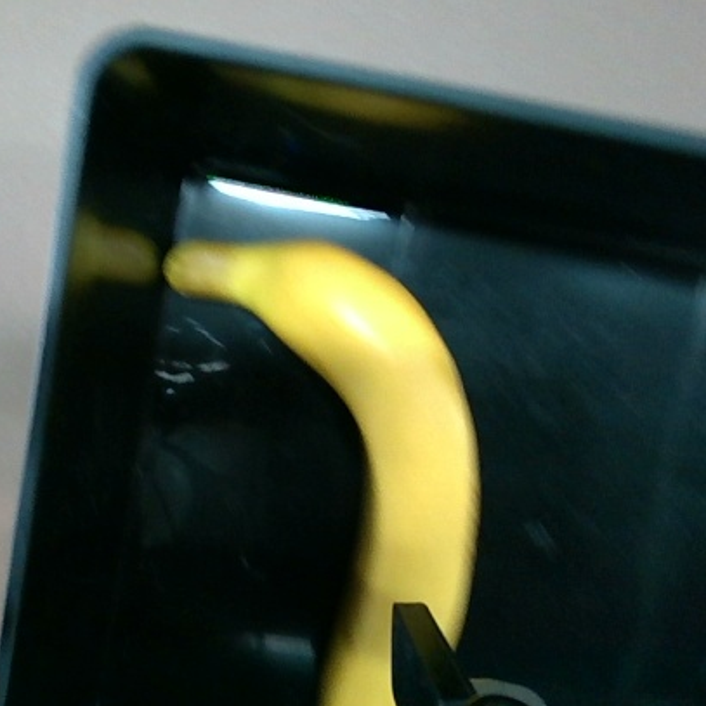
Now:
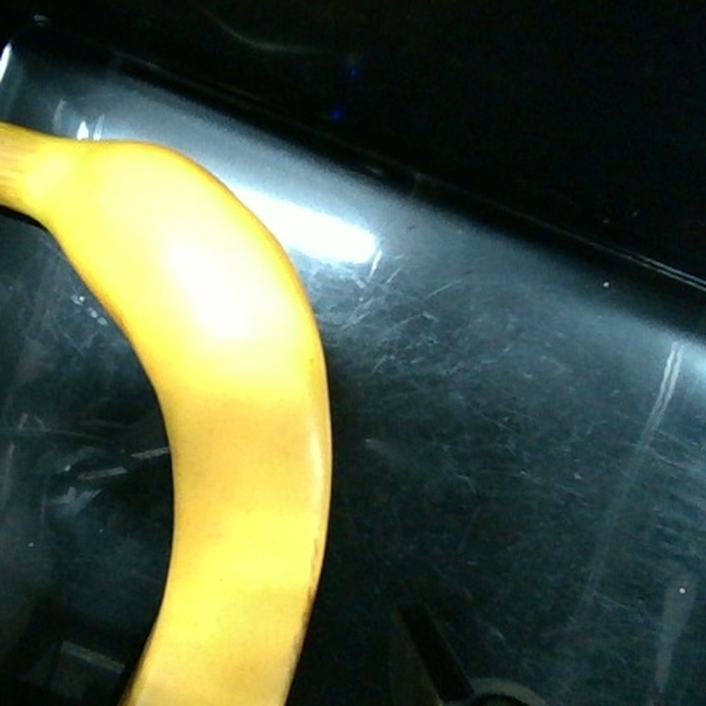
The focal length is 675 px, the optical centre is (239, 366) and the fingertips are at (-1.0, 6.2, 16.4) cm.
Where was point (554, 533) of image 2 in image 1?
[628, 446]
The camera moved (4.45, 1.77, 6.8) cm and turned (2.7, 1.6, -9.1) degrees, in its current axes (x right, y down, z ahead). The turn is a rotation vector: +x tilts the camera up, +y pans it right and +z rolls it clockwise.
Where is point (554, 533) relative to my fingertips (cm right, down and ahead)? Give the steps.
Same point in image 1: (628, 446)
Lens distortion: small, but the parallax is too slight for a reliable depth
Depth ≈ 17.1 cm
Right of the camera = (x − centre x) × depth ÷ focal length = (554 − 239) × 17.1 ÷ 675 = 8.0 cm
Down from the camera = (y − centre y) × depth ÷ focal length = (533 − 366) × 17.1 ÷ 675 = 4.2 cm
Offset = (right, down, depth) − fingertips = (8.0, 4.2, 17.1) − (-1.0, 6.2, 16.4) = (9.0, -2.0, 0.7) cm
Is that point where the fingertips would close? no
